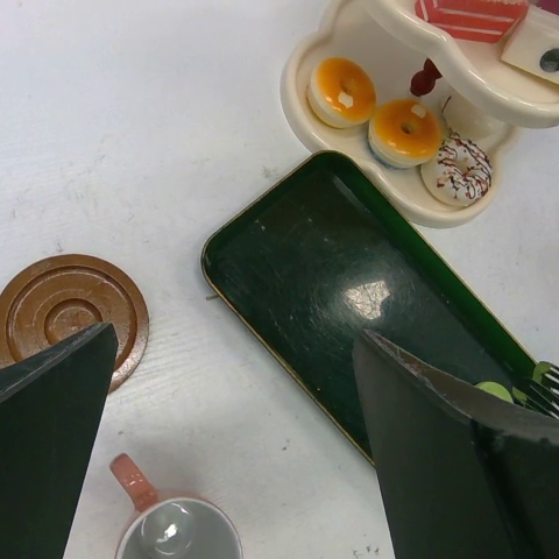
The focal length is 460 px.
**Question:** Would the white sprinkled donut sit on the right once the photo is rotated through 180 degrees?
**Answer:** no

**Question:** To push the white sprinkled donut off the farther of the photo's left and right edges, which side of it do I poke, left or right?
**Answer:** right

